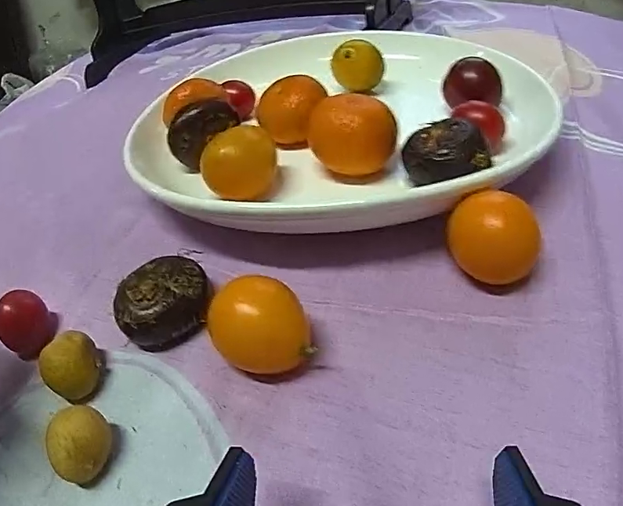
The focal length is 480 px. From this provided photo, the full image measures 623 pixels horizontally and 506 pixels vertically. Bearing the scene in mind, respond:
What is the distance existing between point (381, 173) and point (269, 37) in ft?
1.014

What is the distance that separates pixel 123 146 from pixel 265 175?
171 mm

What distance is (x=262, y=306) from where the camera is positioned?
0.531 ft

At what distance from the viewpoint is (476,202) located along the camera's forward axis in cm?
18.2

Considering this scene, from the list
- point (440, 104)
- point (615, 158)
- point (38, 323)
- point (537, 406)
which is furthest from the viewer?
point (440, 104)

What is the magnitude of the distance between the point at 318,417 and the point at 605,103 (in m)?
0.288

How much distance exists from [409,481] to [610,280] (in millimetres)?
122

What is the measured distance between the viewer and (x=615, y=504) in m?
0.110

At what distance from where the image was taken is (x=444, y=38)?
33.9cm

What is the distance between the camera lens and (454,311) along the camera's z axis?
18.1 cm

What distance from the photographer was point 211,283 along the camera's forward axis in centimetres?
21.5

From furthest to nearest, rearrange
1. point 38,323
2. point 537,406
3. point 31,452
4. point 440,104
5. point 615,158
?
point 440,104 > point 615,158 > point 38,323 > point 31,452 > point 537,406

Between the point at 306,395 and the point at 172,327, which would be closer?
the point at 306,395

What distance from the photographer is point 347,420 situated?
154mm

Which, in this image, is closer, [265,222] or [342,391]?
[342,391]

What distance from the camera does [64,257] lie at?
0.830 feet

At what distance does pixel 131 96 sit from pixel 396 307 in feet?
1.169

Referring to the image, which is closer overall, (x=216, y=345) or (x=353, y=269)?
(x=216, y=345)

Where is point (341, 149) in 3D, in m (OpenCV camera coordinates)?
(0.013, -0.050, 0.227)

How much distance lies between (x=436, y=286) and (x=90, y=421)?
5.65 inches

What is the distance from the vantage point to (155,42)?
0.591m

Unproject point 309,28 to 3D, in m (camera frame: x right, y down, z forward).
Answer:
(-0.009, -0.242, 0.480)

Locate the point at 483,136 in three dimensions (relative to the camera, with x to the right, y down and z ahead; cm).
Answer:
(8.0, -5.8, 21.7)
